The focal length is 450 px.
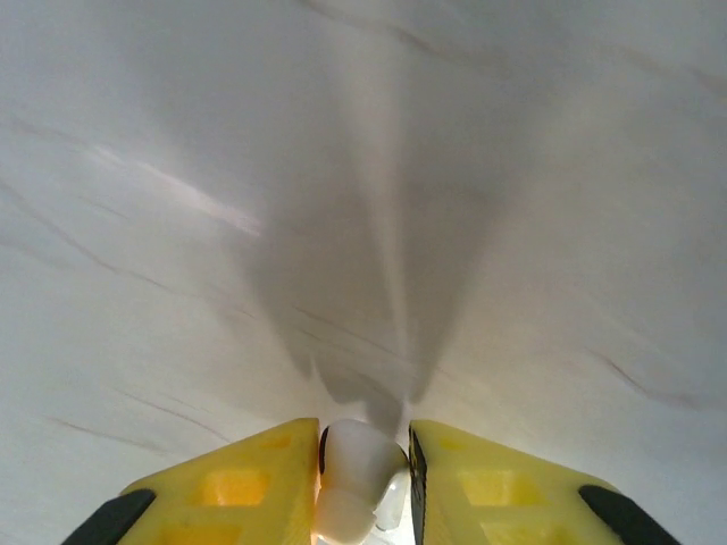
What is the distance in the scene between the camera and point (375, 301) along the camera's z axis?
80mm

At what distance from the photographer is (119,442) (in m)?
0.11

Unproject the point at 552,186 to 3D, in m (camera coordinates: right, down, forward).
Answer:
(0.029, -0.013, 0.067)

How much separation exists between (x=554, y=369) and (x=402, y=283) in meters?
0.04

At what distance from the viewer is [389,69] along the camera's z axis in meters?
0.06

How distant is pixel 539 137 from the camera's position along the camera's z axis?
0.209ft

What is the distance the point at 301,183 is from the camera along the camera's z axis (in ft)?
0.23

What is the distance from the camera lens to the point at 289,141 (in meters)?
0.07

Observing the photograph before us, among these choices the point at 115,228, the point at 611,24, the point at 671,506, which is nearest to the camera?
the point at 611,24

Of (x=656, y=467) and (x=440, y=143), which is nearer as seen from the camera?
(x=440, y=143)

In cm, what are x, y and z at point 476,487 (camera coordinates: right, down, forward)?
(1.9, 3.4, 7.1)

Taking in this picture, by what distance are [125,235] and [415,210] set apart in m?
0.05

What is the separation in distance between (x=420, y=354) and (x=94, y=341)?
6.6cm

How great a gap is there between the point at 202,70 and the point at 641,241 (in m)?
0.07

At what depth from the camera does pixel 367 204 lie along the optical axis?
0.233ft

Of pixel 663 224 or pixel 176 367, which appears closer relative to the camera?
pixel 663 224

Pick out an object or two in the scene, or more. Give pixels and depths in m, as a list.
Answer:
- white earbud (359, 472): 0.085 m
- table (170, 170): 0.071 m

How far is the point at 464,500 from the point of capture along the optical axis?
61 mm
